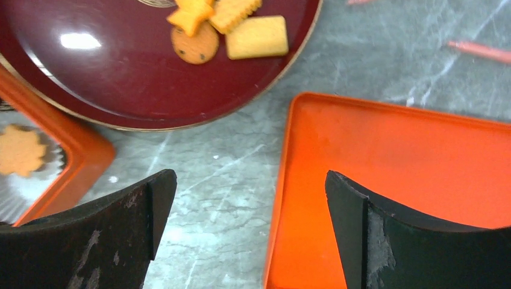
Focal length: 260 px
Query: quick one: in the image, would the orange box located at (89, 150) go down or up to get to the dark red plate located at (87, 49)?
Result: up
Query: gripper stays still: does the dark red plate located at (87, 49) need to go right to line up with it? True or false?
Result: true
Query: Considering only horizontal position, should the orange box located at (89, 150) be moved right or left to be centred in the frame?
Result: right
